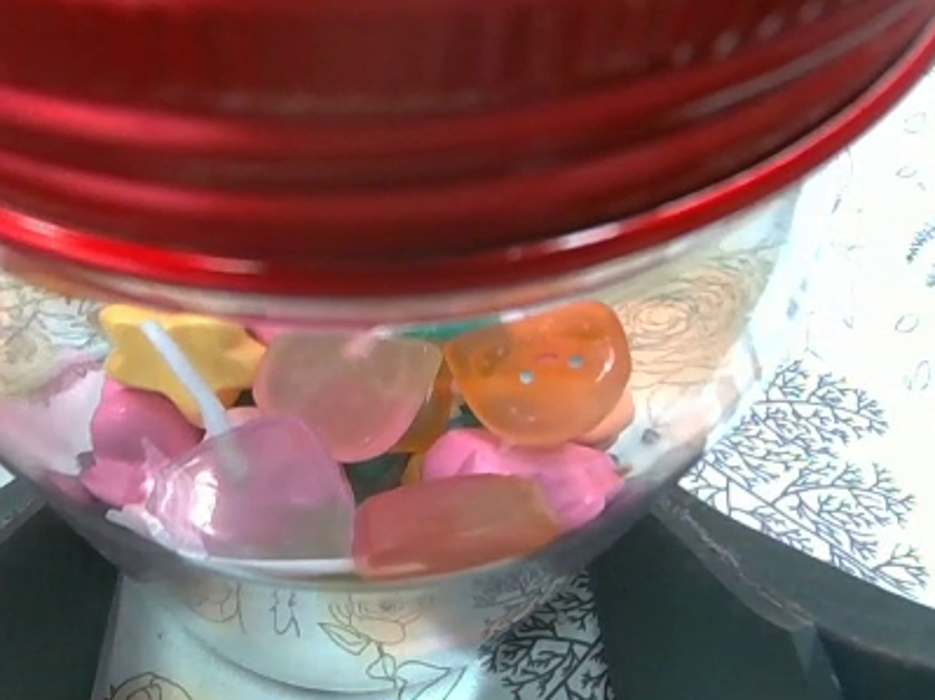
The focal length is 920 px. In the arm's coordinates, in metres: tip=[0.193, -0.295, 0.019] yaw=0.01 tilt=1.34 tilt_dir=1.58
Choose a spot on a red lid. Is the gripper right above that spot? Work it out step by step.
Red lid: at (263, 31)
Where the gripper would land: (352, 471)
Gap right in the image ≈ -0.004 m
Gap up in the image ≈ -0.019 m, ignoring height (the point only appears above the landing spot because of the viewpoint)
Image right, in the arm's axes = (cos(yaw), sin(yaw)) = (cos(0.01), sin(0.01)) = (1.000, 0.010)
Image up, in the arm's axes = (-sin(yaw), cos(yaw)) = (-0.010, 1.000)
Move = gap right × image right + gap up × image up = -0.004 × (1.000, 0.010) + (-0.019) × (-0.010, 1.000) = (-0.004, -0.019) m
Goal = tip + move = (0.193, -0.295) + (-0.004, -0.019) = (0.189, -0.314) m
Length of the move = √((-0.004)² + (-0.019)²) = 0.019 m
Lined up (within 0.02 m)? 0.019 < 0.02, so yes
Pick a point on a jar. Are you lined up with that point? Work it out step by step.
Jar: at (336, 148)
Where the gripper would land: (352, 471)
Gap right in the image ≈ -0.001 m
Gap up in the image ≈ -0.021 m, ignoring height (the point only appears above the landing spot because of the viewpoint)
Image right, in the arm's axes = (cos(yaw), sin(yaw)) = (cos(0.01), sin(0.01)) = (1.000, 0.010)
Image up, in the arm's axes = (-sin(yaw), cos(yaw)) = (-0.010, 1.000)
Move = gap right × image right + gap up × image up = -0.001 × (1.000, 0.010) + (-0.021) × (-0.010, 1.000) = (-0.001, -0.021) m
Goal = tip + move = (0.193, -0.295) + (-0.001, -0.021) = (0.192, -0.316) m
Length of the move = √((-0.001)² + (-0.021)²) = 0.021 m
Lined up (within 0.02 m)? 0.021 ≥ 0.02, so no
